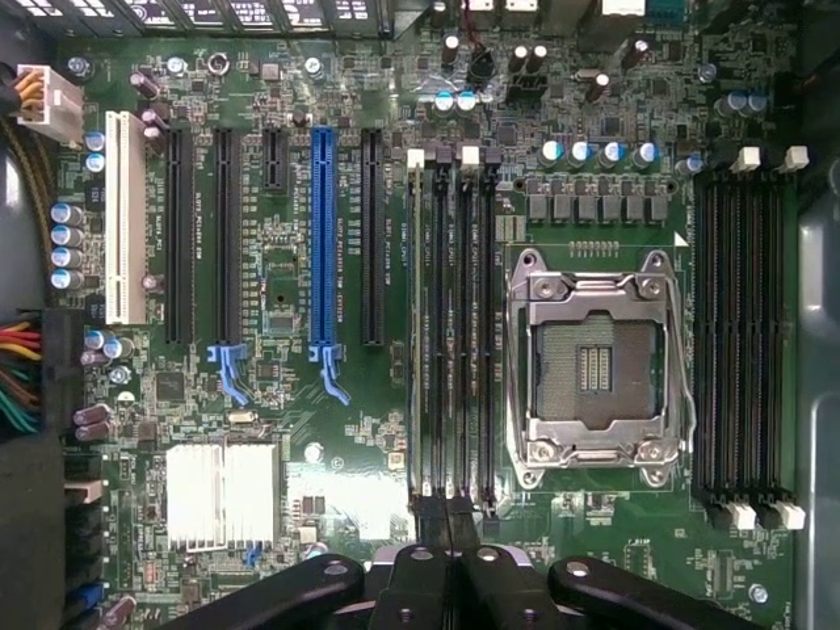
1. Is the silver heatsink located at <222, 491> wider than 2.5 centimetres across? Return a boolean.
True
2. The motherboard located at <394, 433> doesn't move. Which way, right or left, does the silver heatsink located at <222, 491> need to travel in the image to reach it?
Right
